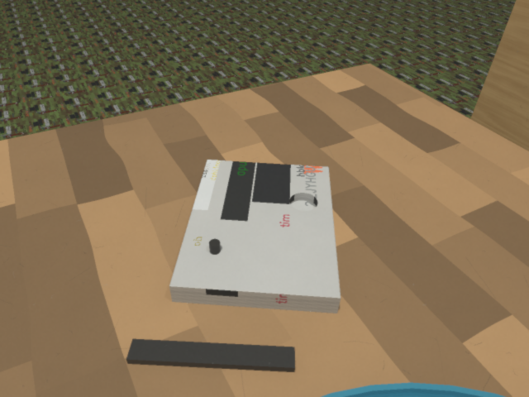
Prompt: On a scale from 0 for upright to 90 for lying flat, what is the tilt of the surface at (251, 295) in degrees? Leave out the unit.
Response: 2

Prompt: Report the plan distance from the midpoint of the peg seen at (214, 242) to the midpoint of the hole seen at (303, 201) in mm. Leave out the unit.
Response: 71

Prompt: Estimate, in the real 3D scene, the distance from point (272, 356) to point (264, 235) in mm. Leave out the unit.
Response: 74

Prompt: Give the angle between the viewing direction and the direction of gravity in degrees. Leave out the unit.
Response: 50

